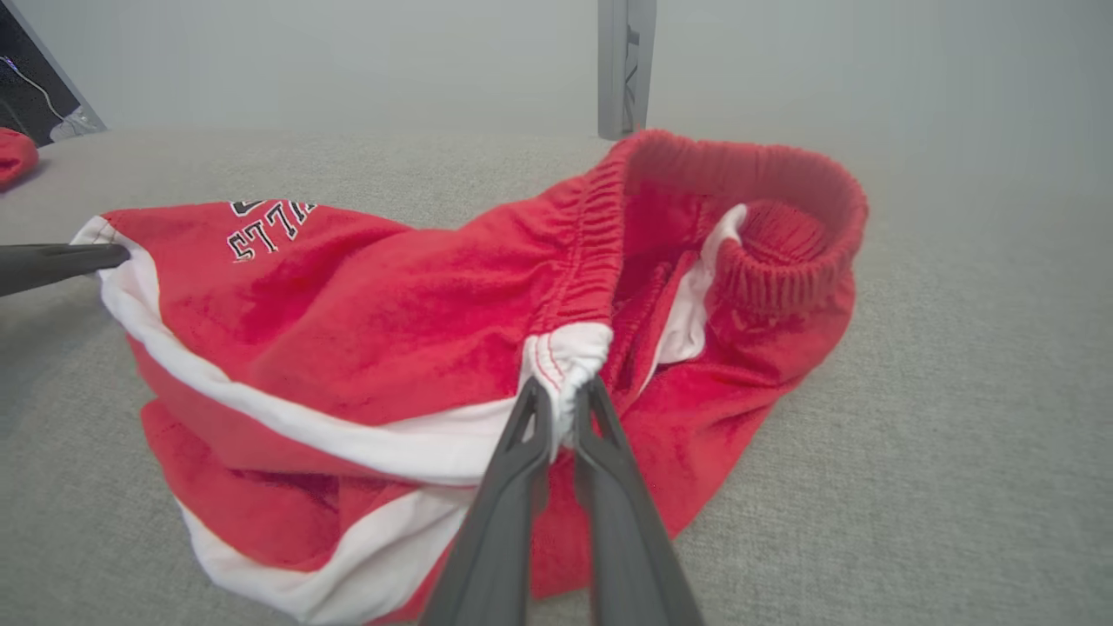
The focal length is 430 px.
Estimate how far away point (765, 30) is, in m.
0.477
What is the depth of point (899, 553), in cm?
12.3
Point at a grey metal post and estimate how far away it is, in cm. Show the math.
Pixel: (627, 69)
Opposite edges: (597, 70), (650, 70)
Size in the image = 650 - 597 = 53 px
Actual size: about 6.8 cm
Distance = focal length * actual size / size in the image = 430 * 6.8 / 53 = 55.2 cm
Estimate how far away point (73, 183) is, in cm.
33.1
